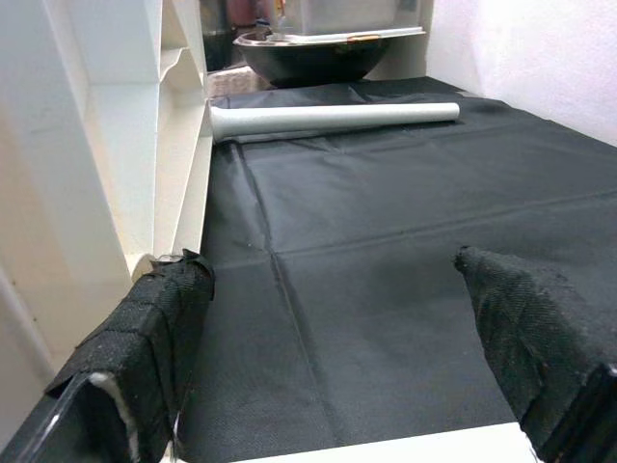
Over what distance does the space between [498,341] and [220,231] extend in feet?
1.069

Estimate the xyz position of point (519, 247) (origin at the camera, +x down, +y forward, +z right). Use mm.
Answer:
(15, 354, 187)

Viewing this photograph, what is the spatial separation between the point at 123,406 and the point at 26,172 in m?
0.076

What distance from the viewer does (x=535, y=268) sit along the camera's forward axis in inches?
3.15

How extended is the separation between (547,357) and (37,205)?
0.127m

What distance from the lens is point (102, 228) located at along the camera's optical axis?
11.6 cm

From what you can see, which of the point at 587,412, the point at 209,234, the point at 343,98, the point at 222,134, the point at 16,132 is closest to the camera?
the point at 587,412

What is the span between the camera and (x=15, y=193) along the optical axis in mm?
105

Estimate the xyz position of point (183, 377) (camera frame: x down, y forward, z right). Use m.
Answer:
(0.031, 0.082, -0.027)

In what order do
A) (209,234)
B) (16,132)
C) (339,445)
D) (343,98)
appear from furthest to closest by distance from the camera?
(343,98)
(209,234)
(339,445)
(16,132)

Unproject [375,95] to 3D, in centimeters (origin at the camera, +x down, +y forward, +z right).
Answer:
(-29.0, 84.2, 13.6)

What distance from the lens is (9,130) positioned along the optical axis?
0.097m

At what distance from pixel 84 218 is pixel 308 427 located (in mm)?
154

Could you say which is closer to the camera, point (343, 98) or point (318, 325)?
point (318, 325)

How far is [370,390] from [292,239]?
17.6 centimetres

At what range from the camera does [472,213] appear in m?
0.411

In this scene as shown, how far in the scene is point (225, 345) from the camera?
0.836 ft

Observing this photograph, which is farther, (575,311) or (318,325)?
(318,325)

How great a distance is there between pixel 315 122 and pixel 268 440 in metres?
0.485

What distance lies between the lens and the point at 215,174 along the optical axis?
0.508 meters

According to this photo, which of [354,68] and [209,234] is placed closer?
[209,234]

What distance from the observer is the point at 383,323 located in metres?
0.271

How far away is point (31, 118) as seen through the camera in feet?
0.322
